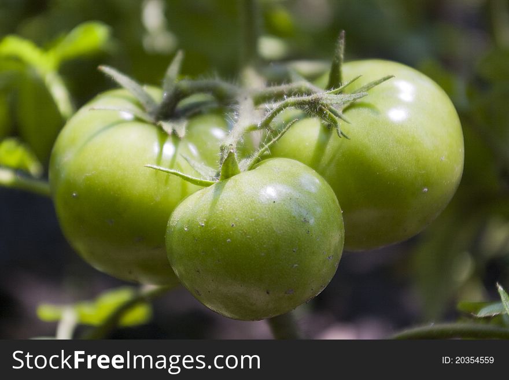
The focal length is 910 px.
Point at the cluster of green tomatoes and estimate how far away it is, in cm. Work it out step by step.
Position in the image: (255, 180)
Edges: (55, 206), (460, 154)
Span in the image = √((460 − 55)² + (206 − 154)²) = 408 px
Physical span ≈ 14.4 cm
Distance = focal length × physical span / span in the image = 910 × 14.4 / 408 = 32.1 cm
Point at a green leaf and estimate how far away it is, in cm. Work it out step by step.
Position in the image: (102, 309)
Edges: (37, 312), (150, 306)
Span in the image = √((150 − 37)² + (312 − 306)²) = 113 px
Physical span ≈ 5.5 cm
Distance = focal length × physical span / span in the image = 910 × 5.5 / 113 = 44.3 cm
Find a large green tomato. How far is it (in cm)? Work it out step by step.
Position in the image: (124, 184)
Edges: (108, 273), (151, 91)
Span in the image = √((151 − 108)² + (273 − 91)²) = 187 px
Physical span ≈ 6.8 cm
Distance = focal length × physical span / span in the image = 910 × 6.8 / 187 = 33.1 cm
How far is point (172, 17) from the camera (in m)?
0.54
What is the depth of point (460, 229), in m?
0.50
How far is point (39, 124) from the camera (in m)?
0.46
